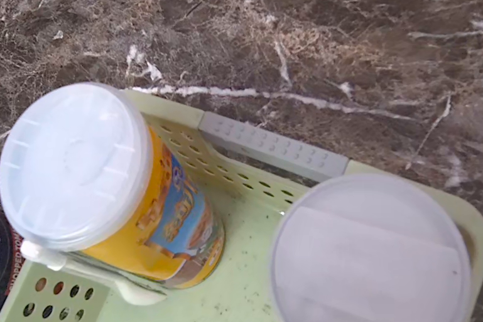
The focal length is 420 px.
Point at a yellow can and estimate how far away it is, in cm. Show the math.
Location: (98, 193)
Edges: (94, 257), (140, 114)
Size in pixels = sqrt((140 - 94)^2 + (257 - 114)^2) = 150 px
Actual size: about 5.7 cm
Distance from the camera = focal length * actual size / size in pixels = 420 * 5.7 / 150 = 16.0 cm
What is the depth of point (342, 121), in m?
0.288
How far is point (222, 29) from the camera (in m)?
0.336
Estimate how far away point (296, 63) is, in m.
0.309
